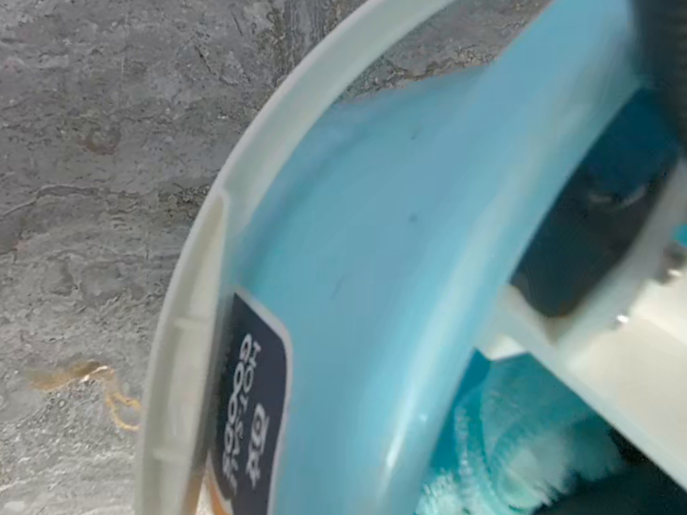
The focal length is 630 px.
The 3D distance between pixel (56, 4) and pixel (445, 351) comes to 23.6 cm.
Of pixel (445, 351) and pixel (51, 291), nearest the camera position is pixel (445, 351).
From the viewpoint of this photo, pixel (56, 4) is 24.5 cm away.
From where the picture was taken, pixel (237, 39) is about 26.9 cm away.
